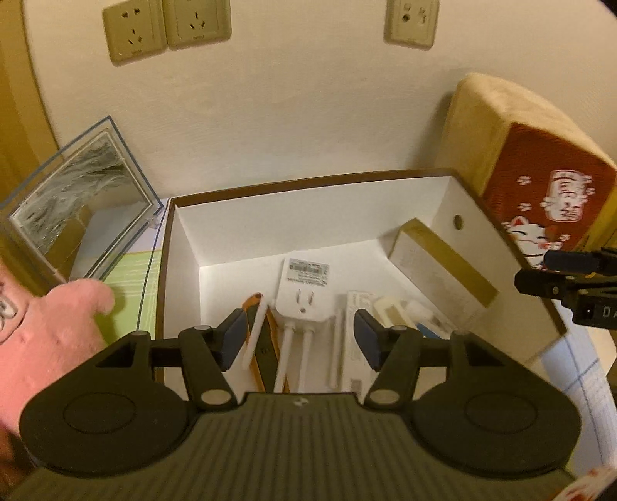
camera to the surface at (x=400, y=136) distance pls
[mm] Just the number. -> 452
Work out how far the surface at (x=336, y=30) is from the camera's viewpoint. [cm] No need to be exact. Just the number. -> 31
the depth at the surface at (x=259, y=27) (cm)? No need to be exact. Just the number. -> 29
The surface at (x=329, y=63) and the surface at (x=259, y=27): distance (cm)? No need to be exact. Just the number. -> 11
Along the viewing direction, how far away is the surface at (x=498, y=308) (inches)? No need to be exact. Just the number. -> 11
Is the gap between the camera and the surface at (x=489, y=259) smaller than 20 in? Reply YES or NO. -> YES
